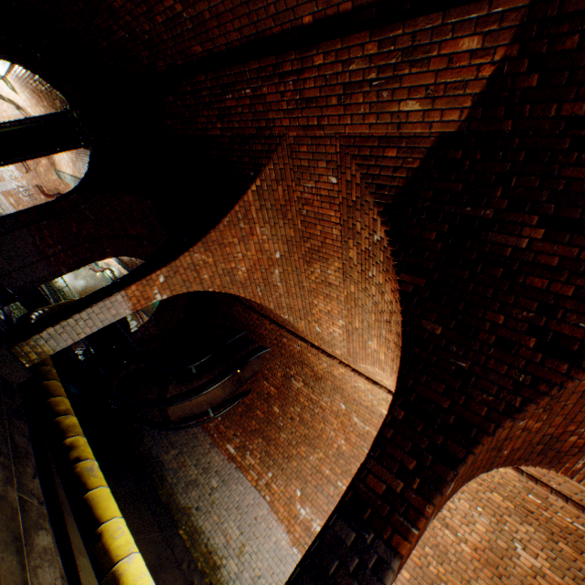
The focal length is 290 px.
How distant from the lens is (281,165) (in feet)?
14.1

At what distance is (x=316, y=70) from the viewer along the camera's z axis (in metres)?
3.09

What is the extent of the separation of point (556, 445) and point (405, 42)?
12.4 ft

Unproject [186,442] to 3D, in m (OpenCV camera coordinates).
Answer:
(-2.85, 4.06, 7.91)

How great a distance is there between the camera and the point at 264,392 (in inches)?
323

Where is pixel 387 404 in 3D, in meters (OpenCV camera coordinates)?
(1.75, 2.07, 5.41)

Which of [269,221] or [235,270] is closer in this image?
[269,221]

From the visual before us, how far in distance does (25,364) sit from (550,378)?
624 centimetres

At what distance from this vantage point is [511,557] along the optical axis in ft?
15.1

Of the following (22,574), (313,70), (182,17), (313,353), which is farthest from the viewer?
(313,353)

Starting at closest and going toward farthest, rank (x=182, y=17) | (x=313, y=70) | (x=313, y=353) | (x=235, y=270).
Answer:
(x=313, y=70)
(x=182, y=17)
(x=235, y=270)
(x=313, y=353)

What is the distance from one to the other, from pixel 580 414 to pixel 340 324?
11.0 feet

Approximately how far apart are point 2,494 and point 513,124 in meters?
5.12

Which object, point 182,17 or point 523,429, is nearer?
point 523,429

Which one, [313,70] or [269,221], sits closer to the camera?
[313,70]

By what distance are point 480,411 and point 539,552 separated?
14.1ft

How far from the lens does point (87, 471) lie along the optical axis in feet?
13.2

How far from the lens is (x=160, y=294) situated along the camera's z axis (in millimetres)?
5383

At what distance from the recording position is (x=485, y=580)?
15.5 feet

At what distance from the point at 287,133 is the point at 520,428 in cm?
407

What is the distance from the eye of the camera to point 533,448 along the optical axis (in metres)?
2.64

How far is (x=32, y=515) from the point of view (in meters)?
2.68

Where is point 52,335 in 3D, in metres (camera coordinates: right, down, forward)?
(-3.65, 0.66, 4.45)
